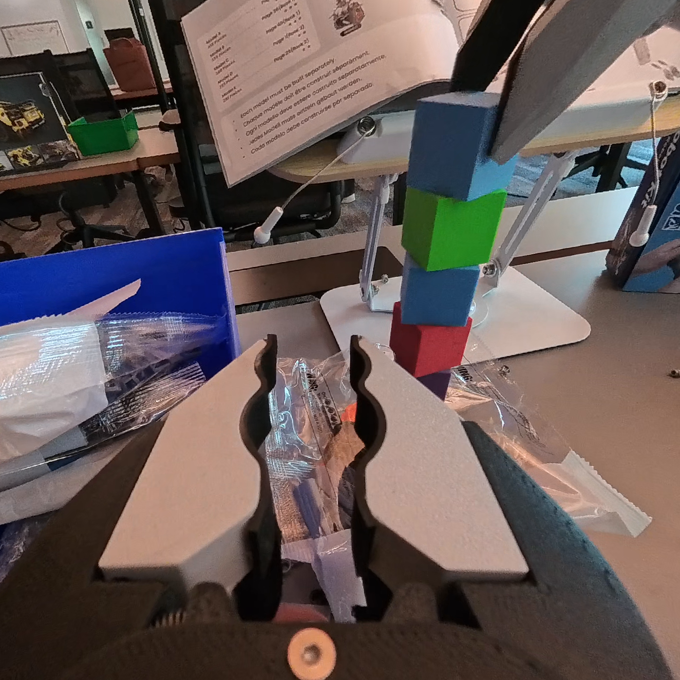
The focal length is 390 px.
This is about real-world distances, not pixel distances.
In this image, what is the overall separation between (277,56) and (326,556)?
0.291 meters

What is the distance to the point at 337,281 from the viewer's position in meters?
0.480

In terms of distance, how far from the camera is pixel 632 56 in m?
0.299

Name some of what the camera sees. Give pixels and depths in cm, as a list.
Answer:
- open instruction booklet (328,31): 25.3 cm
- white stand (530,320): 38.8 cm
- red cube (429,345): 16.8 cm
- grey table (656,446): 26.6 cm
- green cube (452,231): 14.2 cm
- top blue cube (449,143): 12.9 cm

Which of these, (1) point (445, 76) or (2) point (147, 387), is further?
(1) point (445, 76)

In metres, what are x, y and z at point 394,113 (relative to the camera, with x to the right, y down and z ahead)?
(0.032, -0.134, 0.257)

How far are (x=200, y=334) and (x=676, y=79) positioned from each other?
35.8cm

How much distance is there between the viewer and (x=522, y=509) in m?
0.072

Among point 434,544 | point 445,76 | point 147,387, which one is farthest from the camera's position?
point 445,76

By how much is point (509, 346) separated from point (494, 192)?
0.247 m

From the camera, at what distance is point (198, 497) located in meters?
0.070

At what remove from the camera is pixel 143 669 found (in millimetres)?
42

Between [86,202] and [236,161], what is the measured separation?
5.074 feet

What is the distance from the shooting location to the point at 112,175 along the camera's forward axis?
151.8 cm

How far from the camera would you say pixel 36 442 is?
135 mm

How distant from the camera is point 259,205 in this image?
1420 millimetres

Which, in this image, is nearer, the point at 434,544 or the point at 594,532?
the point at 434,544

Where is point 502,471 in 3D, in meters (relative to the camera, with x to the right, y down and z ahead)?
(0.033, 0.027, 0.080)
